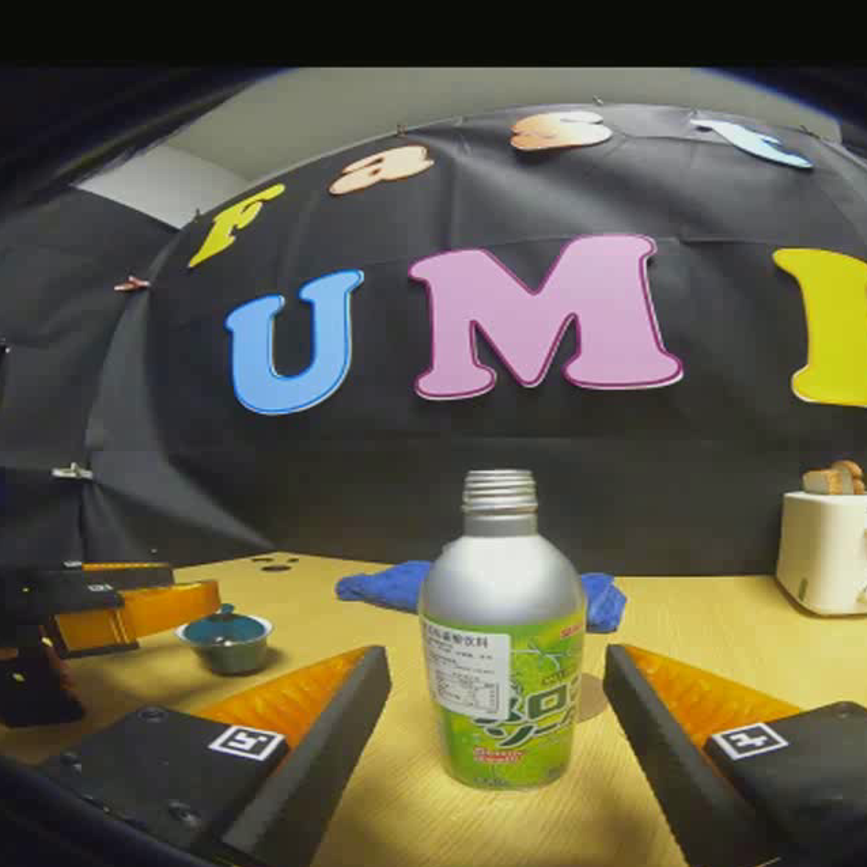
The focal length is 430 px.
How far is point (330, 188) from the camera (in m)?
0.589
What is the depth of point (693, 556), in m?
0.555
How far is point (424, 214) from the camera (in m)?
0.552
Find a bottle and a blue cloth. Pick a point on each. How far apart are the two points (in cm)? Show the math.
Bottle: at (503, 594), depth ≈ 14.8 cm
Blue cloth: at (389, 587), depth ≈ 51.6 cm
Gap across the image ≈ 16.4 cm
Depth gap = 51.6 − 14.8 = 36.8 cm
Distance = √(gap across the image² + depth gap²) = √(16.4² + 36.8²) = 40.3 cm
